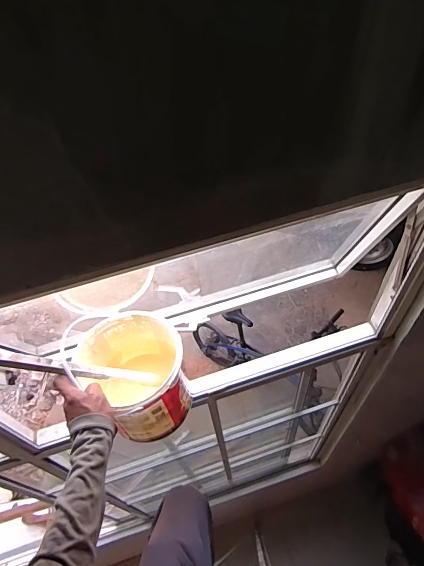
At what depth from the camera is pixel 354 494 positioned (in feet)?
6.939

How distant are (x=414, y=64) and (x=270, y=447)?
1.307 metres

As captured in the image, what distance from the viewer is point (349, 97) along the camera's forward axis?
33.2cm

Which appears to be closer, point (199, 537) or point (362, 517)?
point (199, 537)

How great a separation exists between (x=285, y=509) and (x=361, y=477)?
574 mm

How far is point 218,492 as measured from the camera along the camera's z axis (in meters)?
1.535

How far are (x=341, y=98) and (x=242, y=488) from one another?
164.0 centimetres

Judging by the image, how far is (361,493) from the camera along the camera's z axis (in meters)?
2.087

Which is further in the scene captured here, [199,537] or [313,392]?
[313,392]

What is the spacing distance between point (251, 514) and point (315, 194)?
217.6 cm

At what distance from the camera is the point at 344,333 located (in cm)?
83.1

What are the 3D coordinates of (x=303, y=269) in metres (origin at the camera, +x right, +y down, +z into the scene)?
(0.213, -0.031, 0.864)

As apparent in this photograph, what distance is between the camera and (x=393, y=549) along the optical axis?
1895 millimetres

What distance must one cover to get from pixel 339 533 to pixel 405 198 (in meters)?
2.250

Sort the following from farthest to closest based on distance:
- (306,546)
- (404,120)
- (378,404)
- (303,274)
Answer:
(306,546) > (378,404) > (303,274) > (404,120)

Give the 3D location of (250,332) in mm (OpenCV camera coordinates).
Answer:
(289, 379, 2832)

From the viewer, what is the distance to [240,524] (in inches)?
81.60

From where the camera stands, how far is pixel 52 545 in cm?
42.3

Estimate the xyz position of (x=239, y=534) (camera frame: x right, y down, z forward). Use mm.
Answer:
(153, 1392, 2067)

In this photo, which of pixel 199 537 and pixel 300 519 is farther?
pixel 300 519

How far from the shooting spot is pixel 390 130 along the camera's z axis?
359 mm

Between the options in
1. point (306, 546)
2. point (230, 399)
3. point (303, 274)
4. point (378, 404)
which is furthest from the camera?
point (230, 399)

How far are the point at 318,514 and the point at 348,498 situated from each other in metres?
0.229
